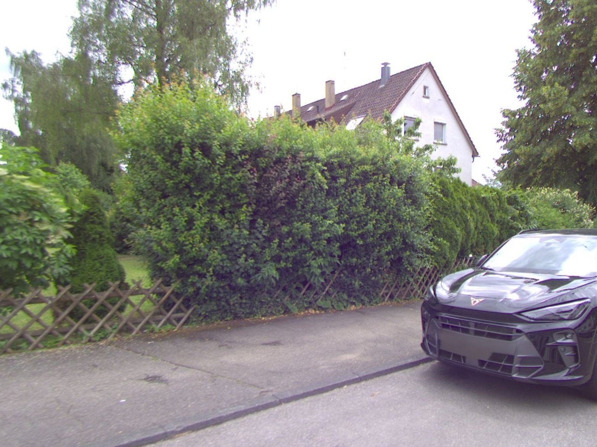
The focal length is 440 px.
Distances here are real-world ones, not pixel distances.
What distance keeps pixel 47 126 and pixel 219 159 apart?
18.0 meters

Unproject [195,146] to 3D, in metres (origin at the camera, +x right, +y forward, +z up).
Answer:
(-1.37, 5.99, 0.99)

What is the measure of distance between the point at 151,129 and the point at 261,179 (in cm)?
180

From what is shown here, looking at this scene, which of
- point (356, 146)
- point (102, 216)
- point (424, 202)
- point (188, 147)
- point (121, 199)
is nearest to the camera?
point (188, 147)

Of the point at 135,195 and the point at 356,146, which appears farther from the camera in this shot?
the point at 356,146

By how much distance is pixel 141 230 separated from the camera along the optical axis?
252 inches

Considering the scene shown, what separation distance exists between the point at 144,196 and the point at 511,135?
2127 centimetres

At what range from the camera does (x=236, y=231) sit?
20.5 feet

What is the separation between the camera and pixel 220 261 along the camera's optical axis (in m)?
6.18

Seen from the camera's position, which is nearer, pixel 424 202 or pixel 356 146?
pixel 356 146

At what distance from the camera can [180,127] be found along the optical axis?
577 cm

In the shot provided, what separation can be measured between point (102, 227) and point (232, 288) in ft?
6.56

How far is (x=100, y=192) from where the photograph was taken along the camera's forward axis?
20.8ft

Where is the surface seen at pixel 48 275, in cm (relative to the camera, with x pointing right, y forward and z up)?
(-322, 593, -64)

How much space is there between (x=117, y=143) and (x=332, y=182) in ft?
11.5

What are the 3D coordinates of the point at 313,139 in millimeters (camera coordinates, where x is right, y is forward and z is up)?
(250, 7101, 1314)

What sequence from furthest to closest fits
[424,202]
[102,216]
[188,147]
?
[424,202] → [102,216] → [188,147]

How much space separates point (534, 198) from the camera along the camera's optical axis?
43.0ft

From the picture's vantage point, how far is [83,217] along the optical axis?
6250 millimetres

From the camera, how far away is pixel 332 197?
747 centimetres

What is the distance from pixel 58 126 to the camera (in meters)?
20.7

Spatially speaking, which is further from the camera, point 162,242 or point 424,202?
point 424,202

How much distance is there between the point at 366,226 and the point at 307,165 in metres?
1.63
